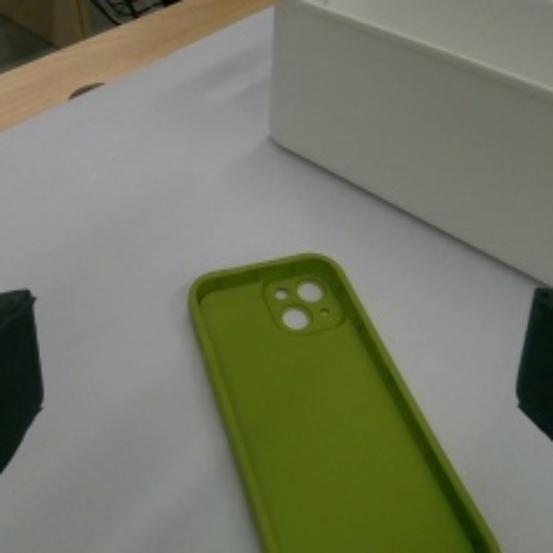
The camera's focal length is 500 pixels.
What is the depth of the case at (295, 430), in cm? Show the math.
Real size ≈ 7.7 cm
Opposite edges: (231, 450), (411, 394)
Size in the image = sqrt((411 - 231)^2 + (450 - 394)^2) = 189 px
Distance from the camera = focal length * real size / size in the image = 500 * 7.7 / 189 = 20.4 cm
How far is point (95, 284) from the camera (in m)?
0.245
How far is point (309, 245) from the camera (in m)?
0.267
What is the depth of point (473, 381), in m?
0.220
